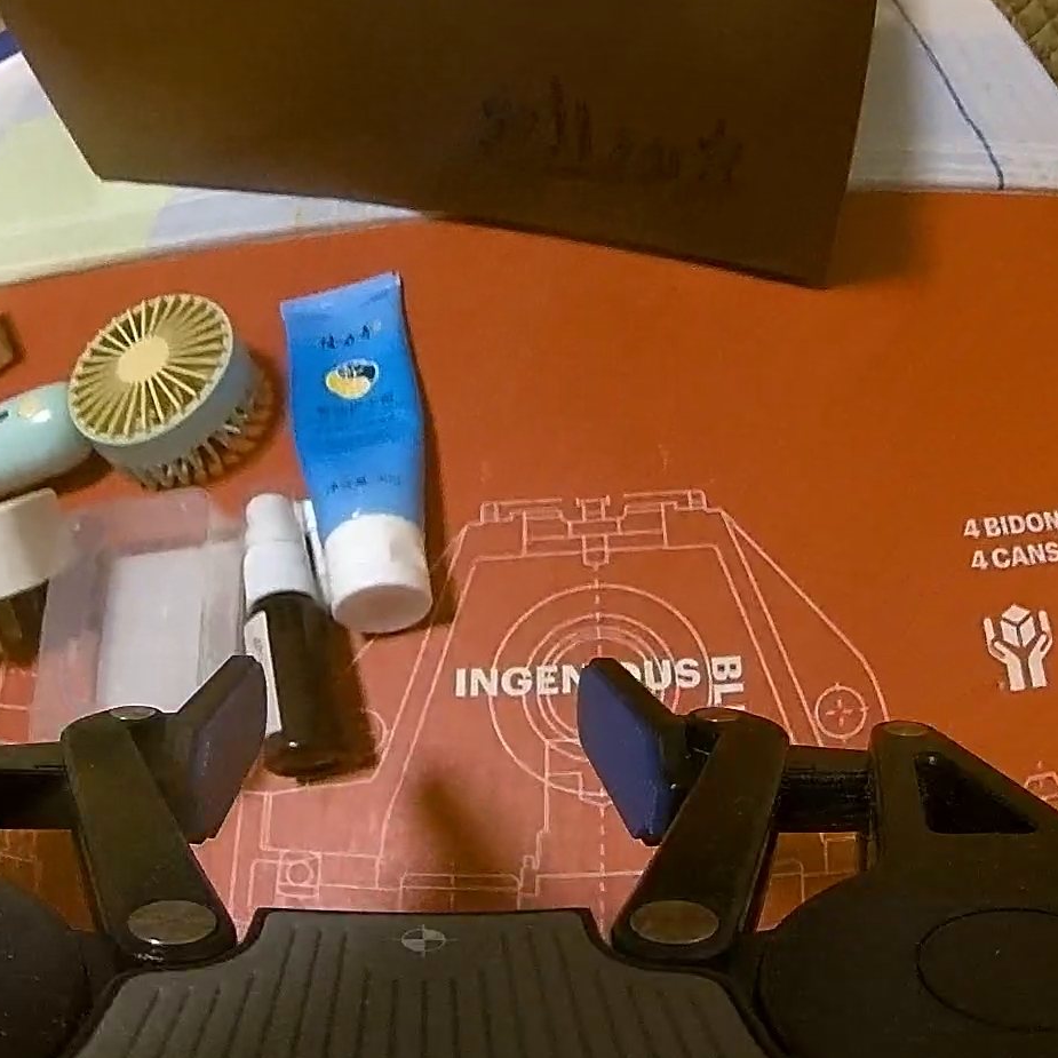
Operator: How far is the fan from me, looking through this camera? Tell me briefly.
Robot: Relative to the camera, the fan sits at a depth of 26.8 centimetres.
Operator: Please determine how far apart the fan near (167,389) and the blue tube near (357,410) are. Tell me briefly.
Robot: Straight-line distance, the fan near (167,389) to the blue tube near (357,410): 6.2 centimetres.
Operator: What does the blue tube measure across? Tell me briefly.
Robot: Edge to edge, the blue tube spans 3.8 centimetres.
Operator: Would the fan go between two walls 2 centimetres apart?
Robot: No
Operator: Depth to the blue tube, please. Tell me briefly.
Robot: The z-distance from the camera to the blue tube is 27.6 centimetres.
